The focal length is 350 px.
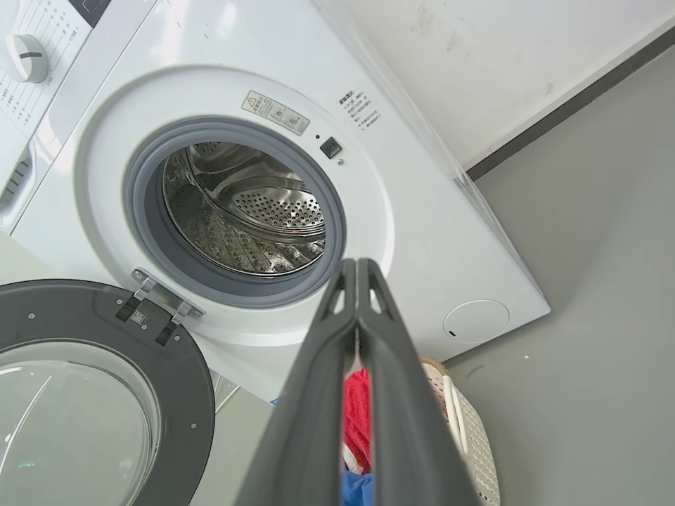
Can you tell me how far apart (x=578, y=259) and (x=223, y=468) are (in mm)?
1086

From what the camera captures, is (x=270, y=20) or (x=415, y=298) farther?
(x=415, y=298)

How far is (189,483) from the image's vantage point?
586 millimetres

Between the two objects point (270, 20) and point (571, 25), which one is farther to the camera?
point (571, 25)

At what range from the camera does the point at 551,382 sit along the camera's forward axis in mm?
535

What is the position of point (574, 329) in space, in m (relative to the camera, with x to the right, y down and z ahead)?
(0.397, 0.129, 0.561)

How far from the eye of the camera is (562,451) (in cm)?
46.5

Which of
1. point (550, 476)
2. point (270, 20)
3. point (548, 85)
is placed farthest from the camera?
point (548, 85)

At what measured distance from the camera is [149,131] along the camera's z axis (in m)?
0.462

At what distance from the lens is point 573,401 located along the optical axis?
0.496 meters

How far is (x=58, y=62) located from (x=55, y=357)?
39.6 cm

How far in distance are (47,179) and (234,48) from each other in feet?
1.154

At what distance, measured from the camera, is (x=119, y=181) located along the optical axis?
51.4 centimetres

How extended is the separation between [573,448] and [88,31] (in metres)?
0.804

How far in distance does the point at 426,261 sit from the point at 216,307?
0.391 metres

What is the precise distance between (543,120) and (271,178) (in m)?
0.769

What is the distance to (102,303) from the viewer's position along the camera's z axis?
55.8 cm

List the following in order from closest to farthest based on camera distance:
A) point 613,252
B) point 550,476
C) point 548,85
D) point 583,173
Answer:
point 550,476 < point 613,252 < point 583,173 < point 548,85

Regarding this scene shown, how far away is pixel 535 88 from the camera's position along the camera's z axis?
89.7 cm

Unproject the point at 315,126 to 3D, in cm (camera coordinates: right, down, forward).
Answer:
(-2.8, -16.1, 43.8)

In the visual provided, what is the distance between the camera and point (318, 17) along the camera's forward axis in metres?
0.354

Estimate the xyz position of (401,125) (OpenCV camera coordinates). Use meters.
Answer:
(0.076, -0.154, 0.411)

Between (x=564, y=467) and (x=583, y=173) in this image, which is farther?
(x=583, y=173)
